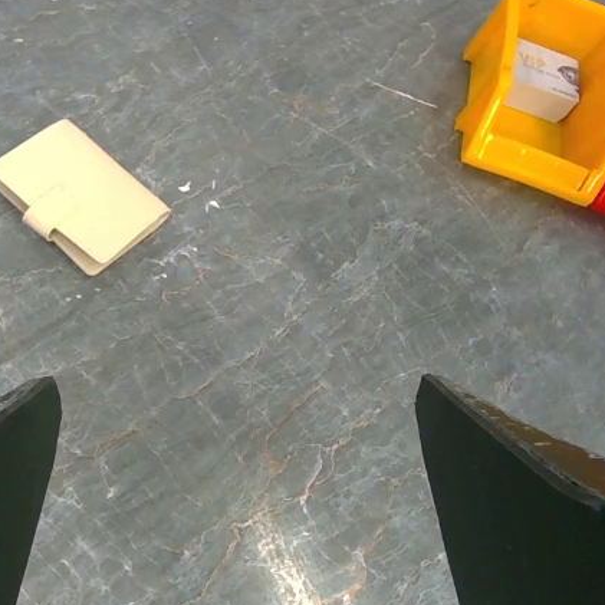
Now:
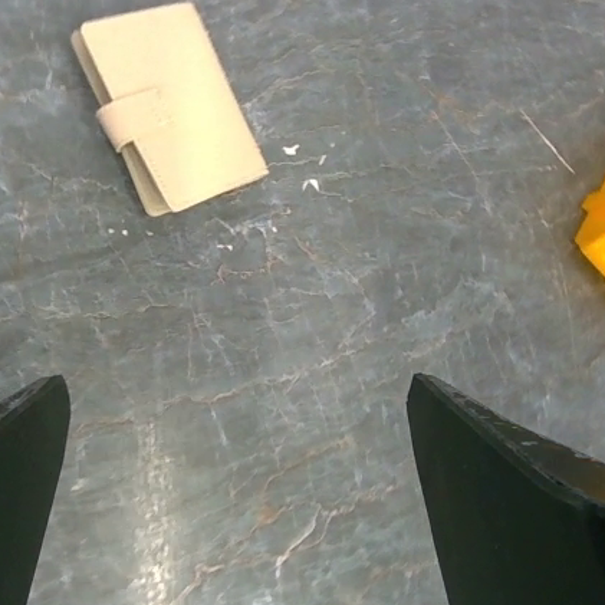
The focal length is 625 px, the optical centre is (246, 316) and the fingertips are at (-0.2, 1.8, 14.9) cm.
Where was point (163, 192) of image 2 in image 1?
[91, 254]
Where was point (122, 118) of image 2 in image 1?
[41, 215]
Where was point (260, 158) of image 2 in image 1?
[161, 202]
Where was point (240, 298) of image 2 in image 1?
[187, 309]
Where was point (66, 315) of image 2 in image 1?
[56, 371]
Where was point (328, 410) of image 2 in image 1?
[296, 367]
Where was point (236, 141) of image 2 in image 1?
[136, 198]
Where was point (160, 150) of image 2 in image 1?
[77, 226]
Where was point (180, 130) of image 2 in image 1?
[87, 206]
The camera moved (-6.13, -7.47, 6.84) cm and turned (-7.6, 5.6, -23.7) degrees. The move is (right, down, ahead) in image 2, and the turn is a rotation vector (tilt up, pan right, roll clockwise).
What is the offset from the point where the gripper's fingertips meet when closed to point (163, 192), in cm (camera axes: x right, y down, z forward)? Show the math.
Match in image 1: (91, 254)
Lens distortion: small
Corrected for the turn = (91, 254) rotated by (7.6, -5.6, 23.7) degrees = (79, 94)
Disparity in y = 94 - 192 = -98 px
Pixels from centre = 94 - 316 = -222 px
Depth = (focal length × move down - pixels from centre × move ahead) / disparity = (625 × (-7.47) - (-222) × 6.84) / (-98) = (-4668.75 - (-1518.48)) / (-98) = -3150.27 / (-98) = 32.1 cm
Right of the camera = (x - centre x) × depth / focal length = (163 - 246) × 32.1 / 625 = -4.3 cm
Down from the camera = (y - centre y) × depth / focal length = (192 - 316) × 32.1 / 625 = -6.4 cm
Offset = (right, down, depth) - fingertips = (-4.3, -6.4, 32.1) - (-0.2, 1.8, 14.9) = (-4.1, -8.2, 17.2) cm
Between the fingers? no
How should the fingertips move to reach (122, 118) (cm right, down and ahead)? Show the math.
Match in image 1: (41, 215)
Lens distortion: small
Corrected for the turn = (41, 215) rotated by (7.6, -5.6, 23.7) degrees = (44, 31)
Disparity in y = 31 - 118 = -87 px
Pixels from centre = 31 - 316 = -285 px
Depth = (focal length × move down - pixels from centre × move ahead) / disparity = (625 × (-7.47) - (-285) × 6.84) / (-87) = (-4668.75 - (-1949.4)) / (-87) = -2719.35 / (-87) = 31.3 cm
Right of the camera = (x - centre x) × depth / focal length = (122 - 246) × 31.3 / 625 = -6.2 cm
Down from the camera = (y - centre y) × depth / focal length = (118 - 316) × 31.3 / 625 = -9.9 cm
Offset = (right, down, depth) - fingertips = (-6.2, -9.9, 31.3) - (-0.2, 1.8, 14.9) = (-6.0, -11.7, 16.4) cm
Between the fingers? no
